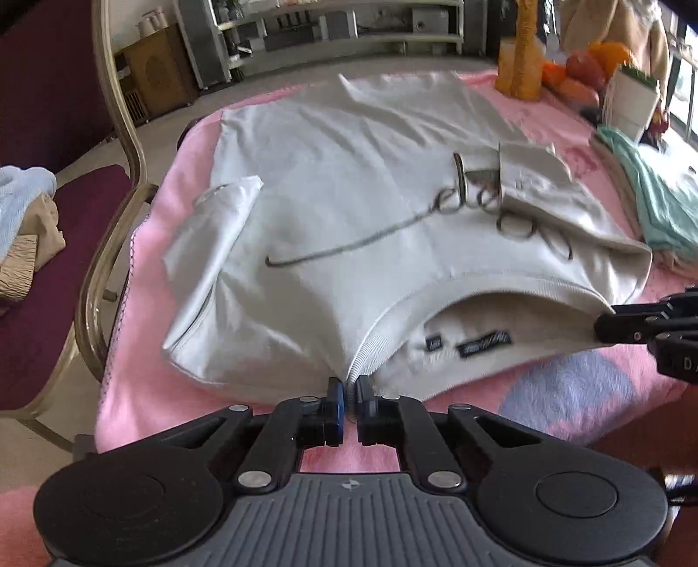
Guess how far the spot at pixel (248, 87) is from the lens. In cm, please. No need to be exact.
163cm

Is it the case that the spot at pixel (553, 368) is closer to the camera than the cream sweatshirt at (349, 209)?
Yes

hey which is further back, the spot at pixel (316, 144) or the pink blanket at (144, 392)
The spot at pixel (316, 144)

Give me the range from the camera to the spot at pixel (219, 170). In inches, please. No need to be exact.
14in

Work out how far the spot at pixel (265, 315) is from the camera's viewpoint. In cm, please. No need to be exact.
21cm

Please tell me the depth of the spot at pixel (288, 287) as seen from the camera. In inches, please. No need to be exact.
9in

